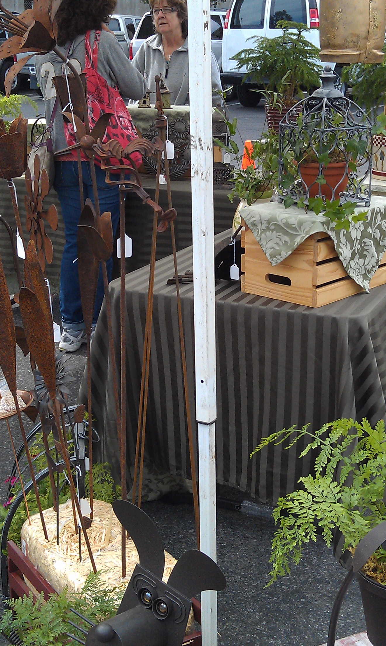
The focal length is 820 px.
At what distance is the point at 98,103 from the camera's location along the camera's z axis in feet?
9.96

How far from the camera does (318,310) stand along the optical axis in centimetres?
208

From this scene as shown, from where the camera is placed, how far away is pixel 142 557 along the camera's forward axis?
1.39 meters

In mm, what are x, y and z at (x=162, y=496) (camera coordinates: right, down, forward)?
(-96, 547, 2594)

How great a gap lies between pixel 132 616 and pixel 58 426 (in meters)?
0.54

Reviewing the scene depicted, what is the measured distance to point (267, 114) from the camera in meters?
2.57

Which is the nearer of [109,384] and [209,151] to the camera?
[209,151]

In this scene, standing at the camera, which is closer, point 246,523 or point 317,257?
point 317,257

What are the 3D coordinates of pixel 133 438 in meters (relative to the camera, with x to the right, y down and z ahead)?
(-0.17, 0.33, 2.37)

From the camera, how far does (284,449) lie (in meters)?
2.14

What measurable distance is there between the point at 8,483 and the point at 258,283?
1.11 metres

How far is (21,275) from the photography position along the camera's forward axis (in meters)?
4.70

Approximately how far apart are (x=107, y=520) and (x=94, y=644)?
2.54 ft

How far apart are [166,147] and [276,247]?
0.56m

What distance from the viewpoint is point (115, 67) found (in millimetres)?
3156

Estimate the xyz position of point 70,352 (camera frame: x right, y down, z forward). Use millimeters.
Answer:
(-557, 132, 3748)

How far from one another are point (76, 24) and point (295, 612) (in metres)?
2.01

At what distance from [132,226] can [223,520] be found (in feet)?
5.81

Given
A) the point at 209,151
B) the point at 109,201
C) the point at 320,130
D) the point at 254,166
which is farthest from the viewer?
the point at 109,201

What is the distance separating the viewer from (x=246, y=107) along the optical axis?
13468 mm

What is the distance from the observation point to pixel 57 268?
426 cm

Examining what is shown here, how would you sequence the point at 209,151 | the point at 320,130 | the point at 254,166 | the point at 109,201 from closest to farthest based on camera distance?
the point at 209,151, the point at 320,130, the point at 254,166, the point at 109,201
